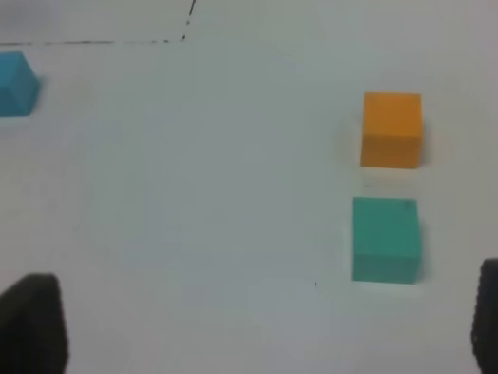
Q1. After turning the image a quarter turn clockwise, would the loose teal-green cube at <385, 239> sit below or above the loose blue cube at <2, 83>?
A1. Below.

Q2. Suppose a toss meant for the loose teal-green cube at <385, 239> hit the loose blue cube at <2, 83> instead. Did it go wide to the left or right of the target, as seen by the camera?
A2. Left.

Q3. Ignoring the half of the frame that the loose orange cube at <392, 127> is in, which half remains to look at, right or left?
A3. Left.

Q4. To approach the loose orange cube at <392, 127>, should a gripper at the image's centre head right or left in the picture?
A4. Right.

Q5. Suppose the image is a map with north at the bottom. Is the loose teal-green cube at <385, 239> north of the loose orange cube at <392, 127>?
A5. Yes.

